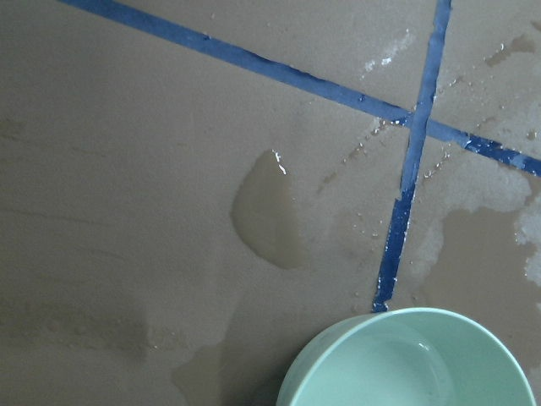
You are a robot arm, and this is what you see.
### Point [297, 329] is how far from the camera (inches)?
7.7 inches

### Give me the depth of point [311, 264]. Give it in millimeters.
200 millimeters

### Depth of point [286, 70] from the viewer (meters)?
0.206 meters

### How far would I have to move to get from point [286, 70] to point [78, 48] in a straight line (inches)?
4.0 inches

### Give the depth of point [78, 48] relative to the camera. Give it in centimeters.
18.3 centimeters

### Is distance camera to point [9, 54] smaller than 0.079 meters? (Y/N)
N

